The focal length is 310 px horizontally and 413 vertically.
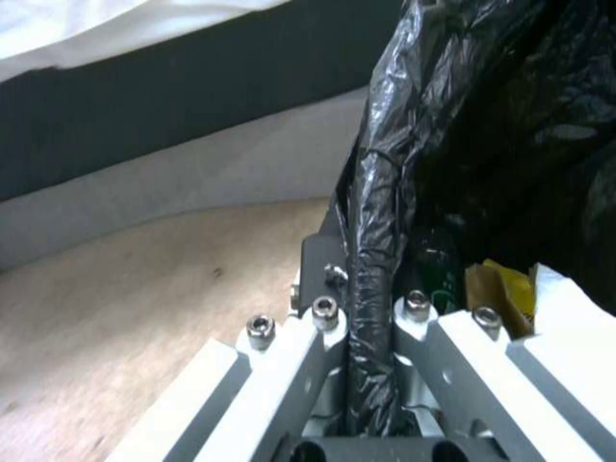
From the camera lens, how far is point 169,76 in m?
0.416

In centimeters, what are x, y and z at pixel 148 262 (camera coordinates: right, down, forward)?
(-30.0, 4.0, 58.7)

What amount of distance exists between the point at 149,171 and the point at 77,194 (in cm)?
13.2

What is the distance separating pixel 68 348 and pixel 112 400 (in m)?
0.130

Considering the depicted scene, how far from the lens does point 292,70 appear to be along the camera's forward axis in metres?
0.468

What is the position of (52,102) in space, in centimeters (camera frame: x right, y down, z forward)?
(-31.4, -12.2, 37.9)

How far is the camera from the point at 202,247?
0.594 meters

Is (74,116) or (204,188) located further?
(204,188)

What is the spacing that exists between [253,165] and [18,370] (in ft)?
1.502

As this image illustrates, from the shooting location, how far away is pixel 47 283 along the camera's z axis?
592mm

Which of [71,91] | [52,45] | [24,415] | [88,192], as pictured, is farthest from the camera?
[88,192]

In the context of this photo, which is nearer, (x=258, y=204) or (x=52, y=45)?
(x=52, y=45)

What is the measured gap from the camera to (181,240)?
23.95 inches

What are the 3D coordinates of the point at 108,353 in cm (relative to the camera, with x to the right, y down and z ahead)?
(-31.9, 14.3, 49.4)

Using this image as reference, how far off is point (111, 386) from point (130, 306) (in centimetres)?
11.0

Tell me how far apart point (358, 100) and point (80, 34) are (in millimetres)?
378

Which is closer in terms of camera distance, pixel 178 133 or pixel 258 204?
pixel 178 133

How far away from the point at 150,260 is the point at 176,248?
0.049 m

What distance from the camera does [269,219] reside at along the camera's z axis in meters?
0.618

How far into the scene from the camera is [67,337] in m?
0.520

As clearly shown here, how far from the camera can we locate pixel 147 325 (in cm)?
51.5

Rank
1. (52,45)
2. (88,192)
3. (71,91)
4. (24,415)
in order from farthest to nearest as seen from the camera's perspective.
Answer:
(88,192), (24,415), (71,91), (52,45)

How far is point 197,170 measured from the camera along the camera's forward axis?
1.901ft
